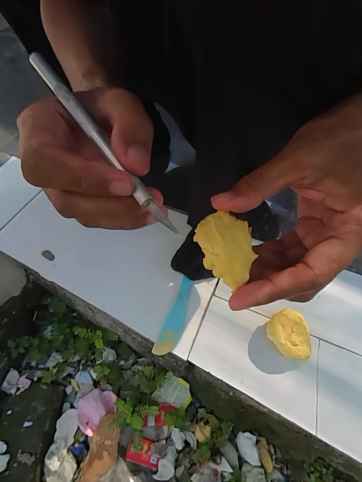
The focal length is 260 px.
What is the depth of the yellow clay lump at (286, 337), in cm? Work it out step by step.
Edge pixels: (288, 309), (288, 358)
Real size parallel to the image plane ≈ 6.9 cm
Size in the image = 358 − 309 = 49 px
Distance = focal length × real size ÷ size in the image = 260 × 6.9 ÷ 49 = 36.6 cm
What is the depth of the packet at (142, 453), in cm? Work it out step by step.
Edge pixels: (127, 447), (159, 458)
Real size parallel to the image plane ≈ 5.4 cm
Size in the image = √((159 − 127)² + (458 − 447)²) = 34 px
Distance = focal length × real size ÷ size in the image = 260 × 5.4 ÷ 34 = 41.3 cm
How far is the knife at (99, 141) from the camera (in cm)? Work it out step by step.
Edge pixels: (32, 52), (168, 228)
Real size parallel to the image plane ≈ 11.8 cm
Size in the image = √((168 − 32)² + (228 − 52)²) = 222 px
Distance = focal length × real size ÷ size in the image = 260 × 11.8 ÷ 222 = 13.8 cm
